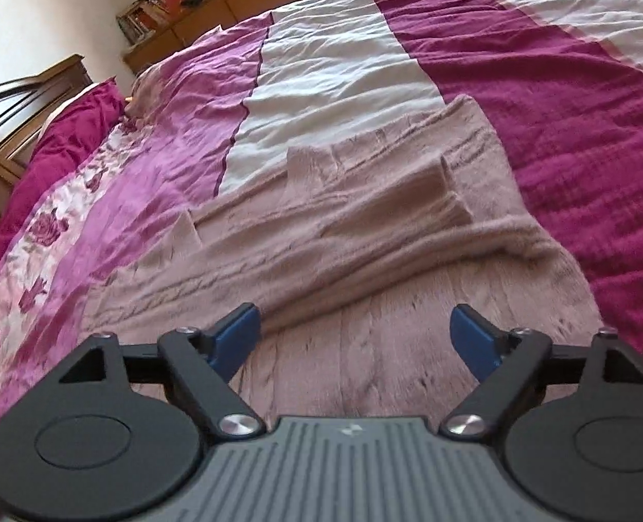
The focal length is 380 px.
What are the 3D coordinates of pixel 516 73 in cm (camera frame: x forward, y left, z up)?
(30.6, -18.8, 18.0)

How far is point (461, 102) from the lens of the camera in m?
0.30

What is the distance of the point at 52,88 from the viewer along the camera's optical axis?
57.46 inches

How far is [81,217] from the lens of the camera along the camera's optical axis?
792 mm

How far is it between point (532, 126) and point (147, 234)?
19.39 inches

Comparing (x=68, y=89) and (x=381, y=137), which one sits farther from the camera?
(x=68, y=89)

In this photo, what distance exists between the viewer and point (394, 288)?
0.23 metres

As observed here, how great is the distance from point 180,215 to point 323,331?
0.957 feet

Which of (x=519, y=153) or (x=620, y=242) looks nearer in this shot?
(x=620, y=242)

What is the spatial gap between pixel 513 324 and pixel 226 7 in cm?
245.5

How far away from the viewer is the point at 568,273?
6.52 inches

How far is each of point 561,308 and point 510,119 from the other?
0.19 metres

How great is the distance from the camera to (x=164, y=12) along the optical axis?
6.847ft

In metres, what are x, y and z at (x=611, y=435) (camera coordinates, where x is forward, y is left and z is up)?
(0.045, -0.046, -0.031)

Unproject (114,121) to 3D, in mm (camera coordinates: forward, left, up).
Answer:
(1189, 767, 482)

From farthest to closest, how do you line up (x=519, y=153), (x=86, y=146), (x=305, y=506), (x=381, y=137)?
(x=86, y=146) → (x=381, y=137) → (x=519, y=153) → (x=305, y=506)

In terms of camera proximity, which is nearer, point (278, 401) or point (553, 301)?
point (553, 301)

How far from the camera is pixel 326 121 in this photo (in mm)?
441

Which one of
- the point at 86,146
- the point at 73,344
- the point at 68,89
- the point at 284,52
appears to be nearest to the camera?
the point at 73,344

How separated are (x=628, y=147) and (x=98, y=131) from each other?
4.583ft

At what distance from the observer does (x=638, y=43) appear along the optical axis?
0.751 feet

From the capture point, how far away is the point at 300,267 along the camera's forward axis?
0.26 m

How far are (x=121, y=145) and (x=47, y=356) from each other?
0.89 metres
